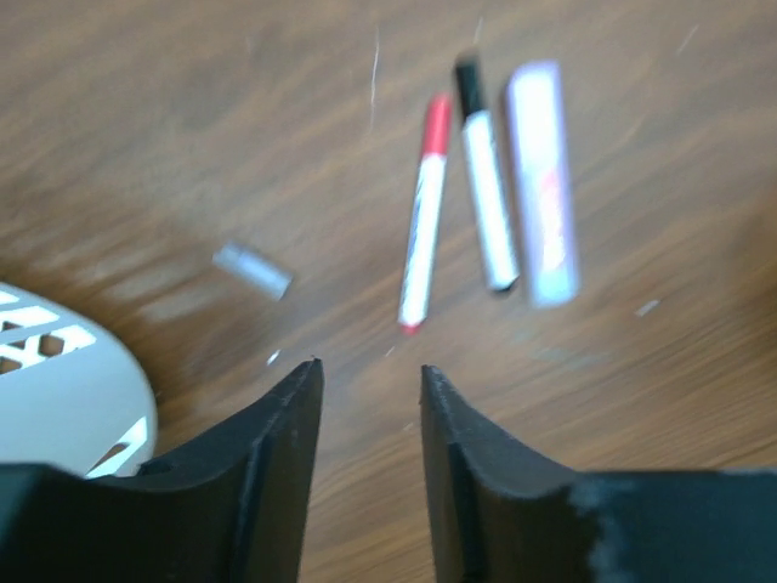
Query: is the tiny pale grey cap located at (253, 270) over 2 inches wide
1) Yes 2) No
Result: 2
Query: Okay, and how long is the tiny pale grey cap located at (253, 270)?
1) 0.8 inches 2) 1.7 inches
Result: 2
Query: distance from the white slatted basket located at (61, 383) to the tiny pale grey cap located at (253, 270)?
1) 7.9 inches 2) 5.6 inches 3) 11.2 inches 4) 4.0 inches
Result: 4
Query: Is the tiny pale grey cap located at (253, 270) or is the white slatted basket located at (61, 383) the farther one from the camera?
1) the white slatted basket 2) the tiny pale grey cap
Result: 2
